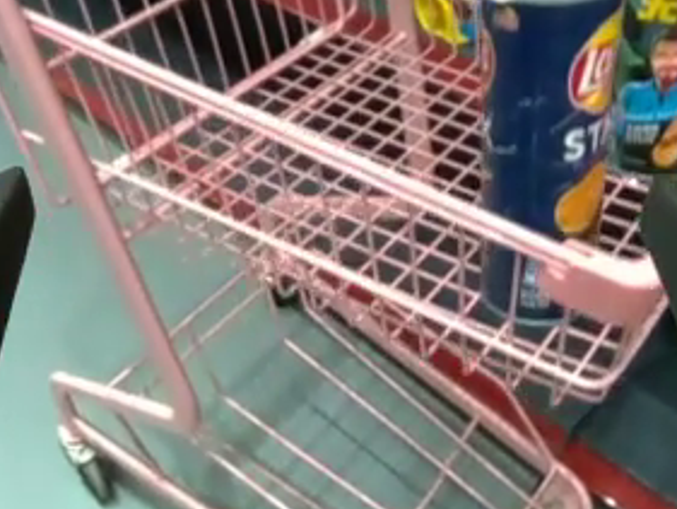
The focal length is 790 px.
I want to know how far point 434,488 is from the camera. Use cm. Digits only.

103.8

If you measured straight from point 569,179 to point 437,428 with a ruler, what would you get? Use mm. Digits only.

762

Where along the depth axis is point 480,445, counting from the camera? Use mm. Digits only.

1079

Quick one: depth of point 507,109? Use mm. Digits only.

385

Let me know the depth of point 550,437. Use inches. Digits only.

40.0

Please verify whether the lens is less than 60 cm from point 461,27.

no

